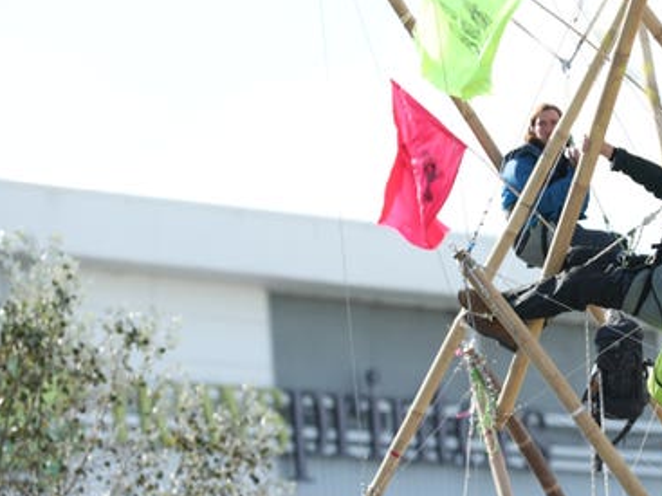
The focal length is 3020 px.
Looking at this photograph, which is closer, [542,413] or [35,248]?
[35,248]

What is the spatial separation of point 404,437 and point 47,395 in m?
9.95

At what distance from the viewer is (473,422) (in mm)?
16572

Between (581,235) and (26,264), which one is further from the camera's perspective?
(26,264)

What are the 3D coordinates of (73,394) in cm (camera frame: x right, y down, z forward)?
(-221, 125, 2601)

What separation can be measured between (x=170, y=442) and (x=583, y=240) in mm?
11184

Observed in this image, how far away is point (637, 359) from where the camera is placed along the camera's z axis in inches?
625

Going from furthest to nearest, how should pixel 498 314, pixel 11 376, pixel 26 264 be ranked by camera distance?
pixel 26 264, pixel 11 376, pixel 498 314

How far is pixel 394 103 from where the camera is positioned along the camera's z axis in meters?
17.0

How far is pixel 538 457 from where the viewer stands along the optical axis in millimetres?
16903

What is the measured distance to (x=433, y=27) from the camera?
1633 cm

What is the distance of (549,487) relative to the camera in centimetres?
1676

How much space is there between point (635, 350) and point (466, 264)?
5.30 ft

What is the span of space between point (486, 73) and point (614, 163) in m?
1.33

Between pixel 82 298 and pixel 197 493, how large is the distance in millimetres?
2071

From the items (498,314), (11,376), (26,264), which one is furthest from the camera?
(26,264)

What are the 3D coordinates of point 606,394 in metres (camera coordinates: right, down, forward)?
(1.45, 0.77, 15.90)

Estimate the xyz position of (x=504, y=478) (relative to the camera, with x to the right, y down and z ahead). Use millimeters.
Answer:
(983, 1311, 17142)

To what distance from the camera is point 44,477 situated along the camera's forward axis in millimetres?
25674

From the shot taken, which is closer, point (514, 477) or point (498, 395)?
point (498, 395)

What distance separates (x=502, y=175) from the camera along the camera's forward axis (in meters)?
16.1

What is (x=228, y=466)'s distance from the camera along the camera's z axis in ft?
87.9

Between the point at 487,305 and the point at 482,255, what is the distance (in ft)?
72.6
